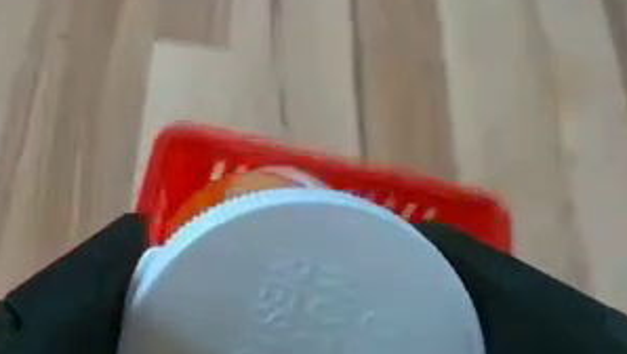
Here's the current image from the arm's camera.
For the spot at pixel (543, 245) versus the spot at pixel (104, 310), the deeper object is the spot at pixel (543, 245).
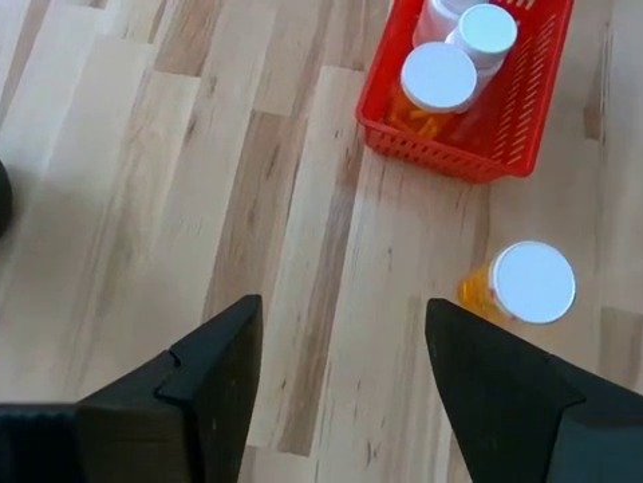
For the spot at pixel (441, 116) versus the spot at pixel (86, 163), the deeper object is the spot at pixel (86, 163).
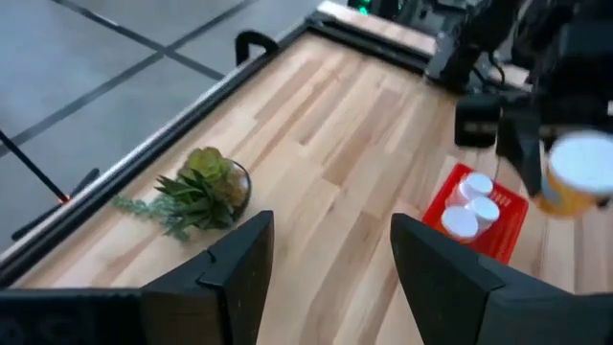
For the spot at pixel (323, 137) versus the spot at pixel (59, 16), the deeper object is the spot at pixel (59, 16).
